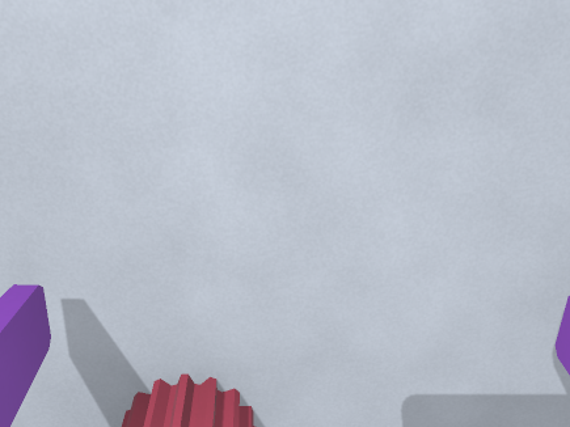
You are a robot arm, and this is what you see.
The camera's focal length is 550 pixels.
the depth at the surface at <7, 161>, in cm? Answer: 10.9
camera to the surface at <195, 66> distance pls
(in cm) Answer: 10.3
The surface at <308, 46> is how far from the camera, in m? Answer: 0.103
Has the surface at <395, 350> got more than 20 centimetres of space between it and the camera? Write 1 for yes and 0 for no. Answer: 0
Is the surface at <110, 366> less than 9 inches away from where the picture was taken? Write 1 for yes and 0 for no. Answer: 1
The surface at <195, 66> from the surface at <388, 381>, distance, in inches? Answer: 3.5
